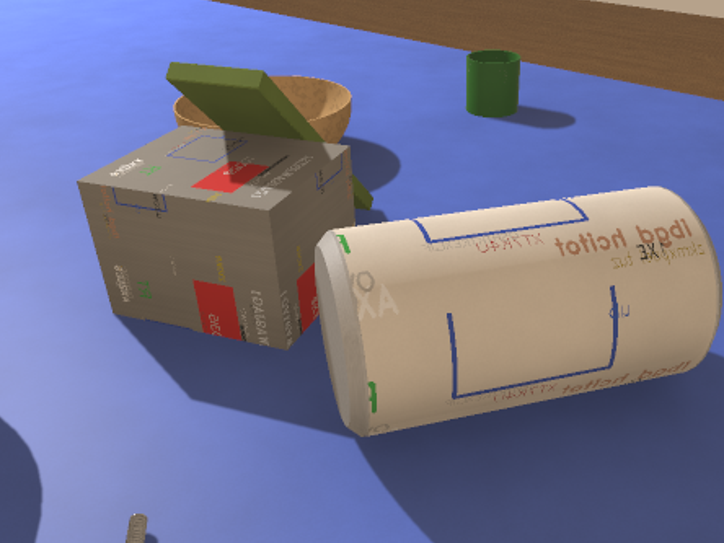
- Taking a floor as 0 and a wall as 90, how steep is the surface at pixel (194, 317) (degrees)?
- 90°
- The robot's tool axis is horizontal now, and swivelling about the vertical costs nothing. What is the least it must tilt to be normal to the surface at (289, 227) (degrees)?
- 0°
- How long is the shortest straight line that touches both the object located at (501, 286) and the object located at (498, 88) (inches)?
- 10 in
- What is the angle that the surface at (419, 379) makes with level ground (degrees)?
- 86°
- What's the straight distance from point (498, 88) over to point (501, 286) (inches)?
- 13 in
